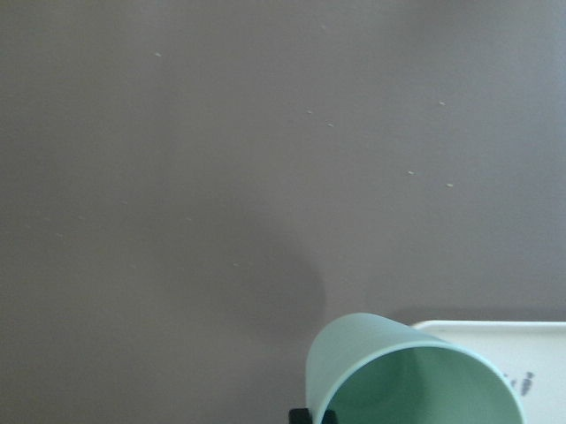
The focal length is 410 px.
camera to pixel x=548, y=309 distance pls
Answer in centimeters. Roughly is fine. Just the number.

30

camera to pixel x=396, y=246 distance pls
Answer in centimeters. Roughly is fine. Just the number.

28

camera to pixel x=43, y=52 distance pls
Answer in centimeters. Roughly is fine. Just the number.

26

